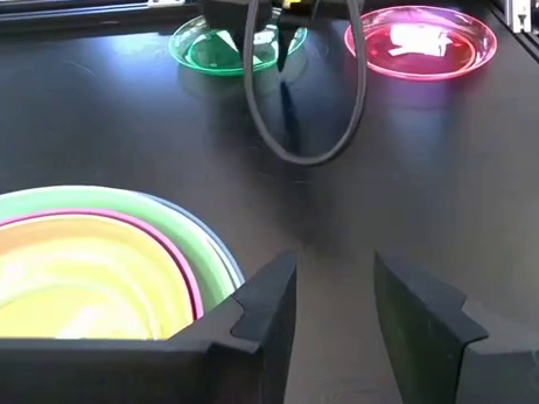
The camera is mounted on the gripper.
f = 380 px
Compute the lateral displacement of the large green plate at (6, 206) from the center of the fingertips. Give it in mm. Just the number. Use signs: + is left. +193
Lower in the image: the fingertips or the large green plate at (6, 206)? the fingertips
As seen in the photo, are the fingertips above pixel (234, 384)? yes
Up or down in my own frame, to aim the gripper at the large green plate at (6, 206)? down
